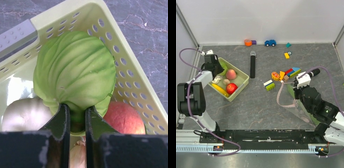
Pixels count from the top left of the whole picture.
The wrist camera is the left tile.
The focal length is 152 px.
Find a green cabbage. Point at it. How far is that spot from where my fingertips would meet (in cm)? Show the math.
Where the fingertips would meet: pixel (79, 103), depth ≈ 14.9 cm
Green cabbage: pixel (75, 70), depth ≈ 11.6 cm
Forward = object depth - fingertip depth = 11.6 - 14.9 = -3.3 cm
Right of the fingertips ≈ -0.2 cm
Down from the fingertips ≈ -3.0 cm
Distance = √(forward² + right² + down²) = √((-3.3)² + (-0.2)² + (-3.0)²) = 4.5 cm
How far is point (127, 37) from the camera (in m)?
0.234
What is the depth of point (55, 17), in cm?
12.4
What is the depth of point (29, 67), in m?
0.196
